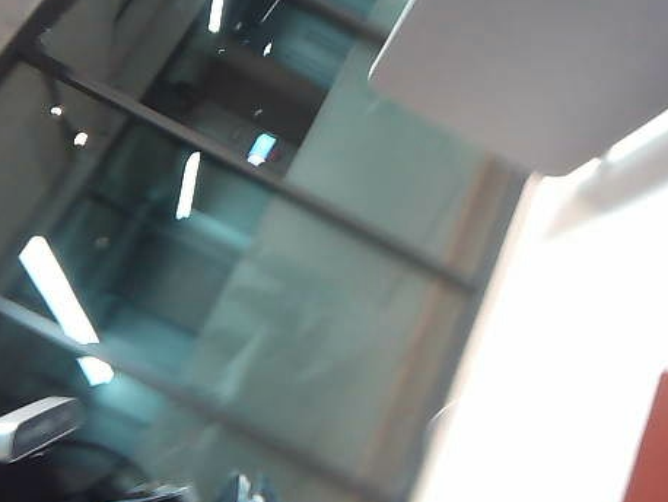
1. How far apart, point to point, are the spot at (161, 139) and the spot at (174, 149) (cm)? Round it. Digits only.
9
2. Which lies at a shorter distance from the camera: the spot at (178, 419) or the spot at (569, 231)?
spot at (569, 231)
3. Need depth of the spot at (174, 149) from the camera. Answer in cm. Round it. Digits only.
318
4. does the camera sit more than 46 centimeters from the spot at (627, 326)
Yes
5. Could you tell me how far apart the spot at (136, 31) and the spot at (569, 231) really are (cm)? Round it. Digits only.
313
